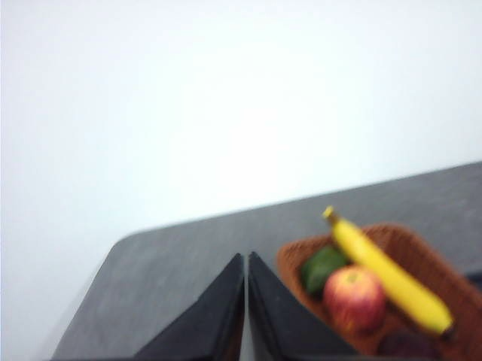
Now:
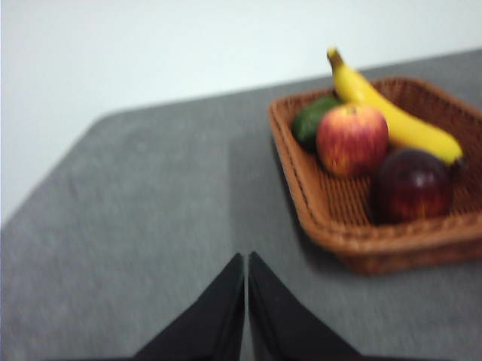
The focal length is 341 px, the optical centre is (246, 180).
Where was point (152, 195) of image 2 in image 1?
hidden
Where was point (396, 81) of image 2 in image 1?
[387, 229]
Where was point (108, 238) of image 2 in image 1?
out of view
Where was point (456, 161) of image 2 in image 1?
[445, 332]
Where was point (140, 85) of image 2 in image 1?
[156, 207]
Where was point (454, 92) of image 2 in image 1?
[439, 224]
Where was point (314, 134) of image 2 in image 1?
[320, 288]
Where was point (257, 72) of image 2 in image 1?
[261, 193]
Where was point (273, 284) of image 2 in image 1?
on the gripper
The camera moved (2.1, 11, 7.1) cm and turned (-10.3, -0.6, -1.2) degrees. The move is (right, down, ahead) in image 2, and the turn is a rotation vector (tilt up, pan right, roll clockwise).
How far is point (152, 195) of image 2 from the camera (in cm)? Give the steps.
Match in image 1: hidden, so can't triangulate
Depth by eye ≈ 40.3 cm
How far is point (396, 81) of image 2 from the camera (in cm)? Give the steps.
Match in image 1: (387, 229)
Lens distortion: small
Corrected for the turn = (387, 229) rotated by (10.3, 0.6, 1.2) degrees = (389, 170)
Parallax in y = 170 − 81 = 89 px
Pixels from centre = 170 − 180 = -10 px
Depth = (focal length × move down − pixels from centre × move ahead) ÷ parallax = (341 × 11 − (-10) × 7.1) ÷ 89 = (3751 − (-71)) ÷ 89 = 3822 ÷ 89 = 42.9 cm
